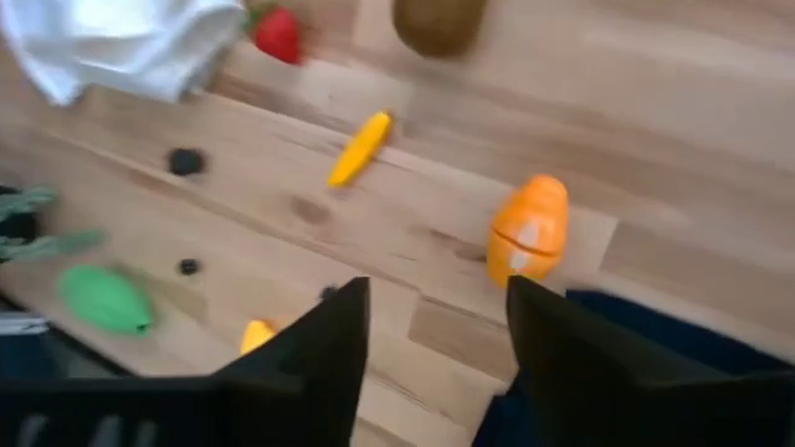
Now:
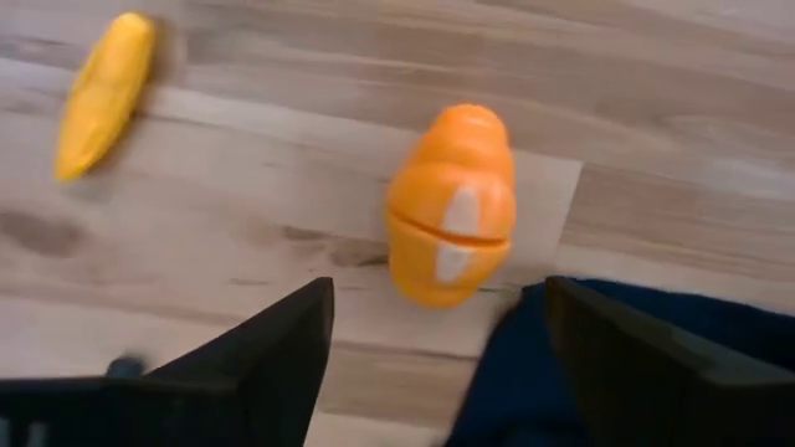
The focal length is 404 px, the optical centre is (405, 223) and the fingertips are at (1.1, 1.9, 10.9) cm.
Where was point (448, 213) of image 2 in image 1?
[521, 233]
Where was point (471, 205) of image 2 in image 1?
[534, 231]
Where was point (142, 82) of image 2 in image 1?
[378, 143]
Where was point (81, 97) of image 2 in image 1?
[350, 148]
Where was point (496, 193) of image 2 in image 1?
[550, 227]
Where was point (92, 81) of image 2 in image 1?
[357, 141]
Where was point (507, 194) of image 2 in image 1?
[559, 229]
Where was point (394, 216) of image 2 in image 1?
[494, 232]
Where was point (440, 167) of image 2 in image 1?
[522, 209]
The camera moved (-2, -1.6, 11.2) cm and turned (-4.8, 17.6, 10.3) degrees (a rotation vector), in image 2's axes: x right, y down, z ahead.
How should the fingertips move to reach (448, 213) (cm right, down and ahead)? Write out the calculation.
Match in image 1: (521, 233)
Lens distortion: small
Without the rotation = (521, 233) rotated by (4.8, -17.6, -10.3) degrees = (391, 190)
Parallax in x = 391 - 448 = -57 px
Pixels from centre = 391 - 405 = -14 px
Depth = (focal length * move right - pixels from centre * move ahead) / parallax = (404 * (-2) - (-14) * 11.2) / (-57) = (-808 - (-156.8)) / (-57) = -651.2 / (-57) = 11.4 cm
Right of the camera = (x - centre x) * depth / focal length = (448 - 405) * 11.4 / 404 = 1.2 cm
Down from the camera = (y - centre y) * depth / focal length = (213 - 223) * 11.4 / 404 = -0.3 cm
From the fingertips = (right, down, depth) - fingertips = (1.2, -0.3, 11.4) - (1.1, 1.9, 10.9) = (0.1, -2.2, 0.5) cm
If I closed now, would that point be between the fingertips? no
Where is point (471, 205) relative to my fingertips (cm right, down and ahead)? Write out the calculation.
Match in image 1: (534, 231)
Lens distortion: small
Without the rotation = (534, 231) rotated by (4.8, -17.6, -10.3) degrees = (403, 186)
Parallax in x = 403 - 471 = -68 px
Pixels from centre = 403 - 405 = -2 px
Depth = (focal length * move right - pixels from centre * move ahead) / parallax = (404 * (-2) - (-2) * 11.2) / (-68) = (-808 - (-22.4)) / (-68) = -785.6 / (-68) = 11.6 cm
Right of the camera = (x - centre x) * depth / focal length = (471 - 405) * 11.6 / 404 = 1.9 cm
Down from the camera = (y - centre y) * depth / focal length = (205 - 223) * 11.6 / 404 = -0.5 cm
From the fingertips = (right, down, depth) - fingertips = (1.9, -0.5, 11.6) - (1.1, 1.9, 10.9) = (0.8, -2.4, 0.7) cm
If I closed now, would that point be between the fingertips? no
